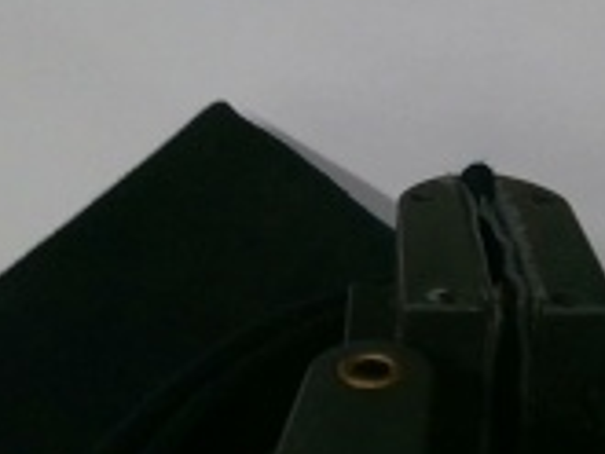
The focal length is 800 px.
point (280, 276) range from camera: 0.194 metres
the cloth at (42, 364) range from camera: 0.194 metres
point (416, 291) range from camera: 0.083 metres
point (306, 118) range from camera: 0.232 metres
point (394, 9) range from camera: 0.249 metres
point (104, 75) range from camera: 0.266 metres
